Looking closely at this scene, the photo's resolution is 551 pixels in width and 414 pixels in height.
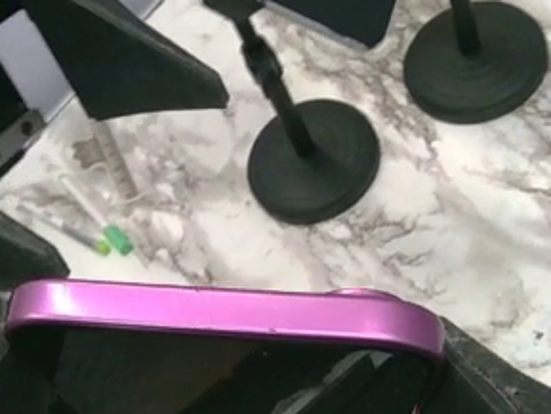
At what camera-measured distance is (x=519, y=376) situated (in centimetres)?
10.6

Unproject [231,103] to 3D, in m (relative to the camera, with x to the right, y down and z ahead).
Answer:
(-0.041, -0.094, 0.691)

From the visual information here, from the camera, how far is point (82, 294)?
0.110m

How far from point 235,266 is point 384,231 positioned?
0.123 m

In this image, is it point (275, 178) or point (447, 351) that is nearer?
point (447, 351)

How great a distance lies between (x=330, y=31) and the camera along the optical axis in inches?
14.73

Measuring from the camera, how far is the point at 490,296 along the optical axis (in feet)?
1.684

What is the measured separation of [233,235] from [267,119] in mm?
114

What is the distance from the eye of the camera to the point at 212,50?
73.5 centimetres

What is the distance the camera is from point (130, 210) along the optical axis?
2.214 feet

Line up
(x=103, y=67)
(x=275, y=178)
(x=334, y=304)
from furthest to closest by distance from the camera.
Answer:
(x=275, y=178), (x=103, y=67), (x=334, y=304)

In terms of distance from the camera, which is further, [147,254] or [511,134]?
[147,254]

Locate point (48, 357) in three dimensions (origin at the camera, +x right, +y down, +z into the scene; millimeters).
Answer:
(-37, 25, 121)

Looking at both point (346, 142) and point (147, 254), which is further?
point (147, 254)

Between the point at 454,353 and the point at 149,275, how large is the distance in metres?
0.534

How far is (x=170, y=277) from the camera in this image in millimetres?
623

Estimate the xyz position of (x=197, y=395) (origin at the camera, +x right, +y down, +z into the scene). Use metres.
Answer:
(-0.013, 0.032, 0.127)

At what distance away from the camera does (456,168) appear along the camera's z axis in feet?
1.872

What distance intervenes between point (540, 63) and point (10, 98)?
0.413m

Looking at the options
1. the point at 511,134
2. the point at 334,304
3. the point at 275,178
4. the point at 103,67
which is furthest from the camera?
the point at 275,178

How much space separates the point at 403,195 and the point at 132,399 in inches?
18.29

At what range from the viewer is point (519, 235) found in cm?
52.7

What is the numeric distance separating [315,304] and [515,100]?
0.502m
